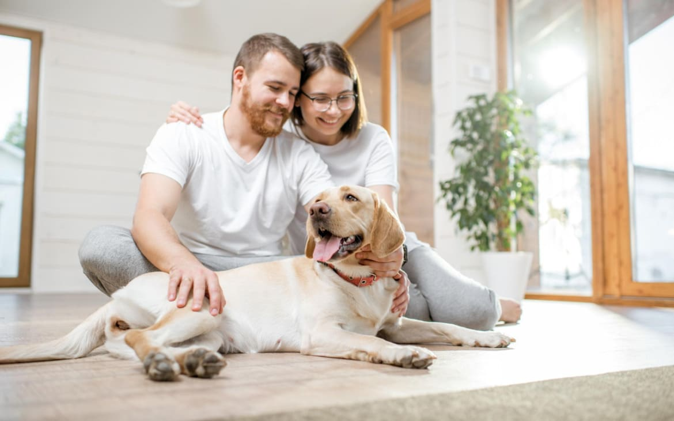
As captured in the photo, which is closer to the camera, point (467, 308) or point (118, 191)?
point (467, 308)

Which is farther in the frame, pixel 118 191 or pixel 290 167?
pixel 118 191

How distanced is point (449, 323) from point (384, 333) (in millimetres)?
320

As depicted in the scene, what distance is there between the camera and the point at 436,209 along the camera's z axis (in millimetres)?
5070

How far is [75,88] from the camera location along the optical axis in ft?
19.2

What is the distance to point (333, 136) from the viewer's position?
8.53 feet

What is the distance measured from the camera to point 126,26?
597 centimetres

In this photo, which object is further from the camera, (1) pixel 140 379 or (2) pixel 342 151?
(2) pixel 342 151

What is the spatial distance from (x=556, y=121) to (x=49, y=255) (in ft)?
17.1

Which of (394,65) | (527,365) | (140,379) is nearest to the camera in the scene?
(140,379)

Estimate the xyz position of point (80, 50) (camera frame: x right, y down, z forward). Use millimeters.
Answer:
(-2799, -1740, 5867)

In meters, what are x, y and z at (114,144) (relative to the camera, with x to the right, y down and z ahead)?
(-2.51, -0.74, 6.06)

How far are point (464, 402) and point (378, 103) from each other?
5.33 metres

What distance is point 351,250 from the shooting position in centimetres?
173

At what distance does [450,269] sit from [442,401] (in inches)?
57.3

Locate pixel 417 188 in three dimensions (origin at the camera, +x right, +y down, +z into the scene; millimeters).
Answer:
(828, -224, 5500)

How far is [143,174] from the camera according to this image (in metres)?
2.08

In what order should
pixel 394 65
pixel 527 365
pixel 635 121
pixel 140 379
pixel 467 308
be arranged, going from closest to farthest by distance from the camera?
pixel 140 379 → pixel 527 365 → pixel 467 308 → pixel 635 121 → pixel 394 65

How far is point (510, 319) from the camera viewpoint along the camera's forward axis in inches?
109

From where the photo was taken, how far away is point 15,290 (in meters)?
5.56

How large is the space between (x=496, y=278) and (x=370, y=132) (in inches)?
82.9

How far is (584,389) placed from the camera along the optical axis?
47.4 inches

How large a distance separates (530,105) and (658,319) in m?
2.61
